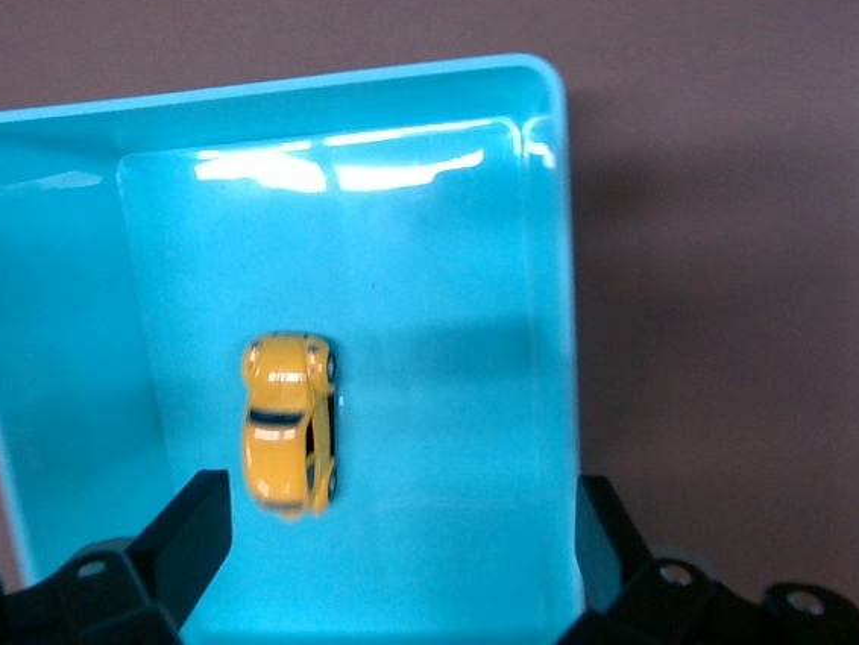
Locate the car with one point. It may not be in the frame, in which case answer 'N/A'. <290, 424>
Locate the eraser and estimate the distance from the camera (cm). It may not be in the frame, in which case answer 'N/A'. N/A
